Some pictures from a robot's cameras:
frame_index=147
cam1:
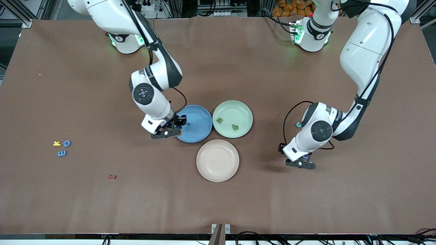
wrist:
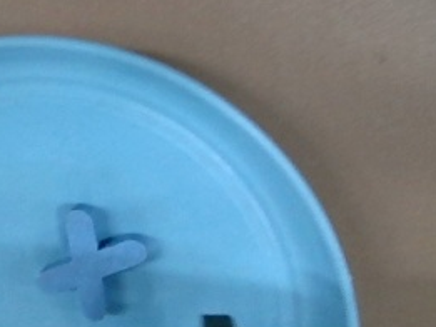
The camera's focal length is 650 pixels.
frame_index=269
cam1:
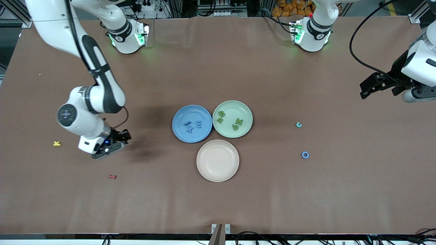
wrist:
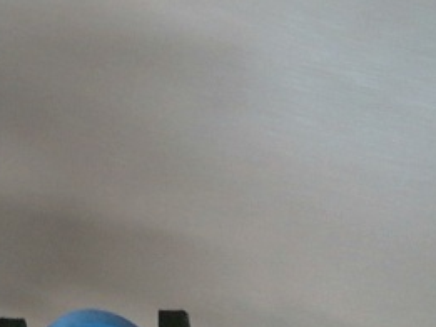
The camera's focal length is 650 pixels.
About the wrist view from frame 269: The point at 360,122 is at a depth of 21.8 centimetres.
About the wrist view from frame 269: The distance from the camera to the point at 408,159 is 22.2 centimetres.
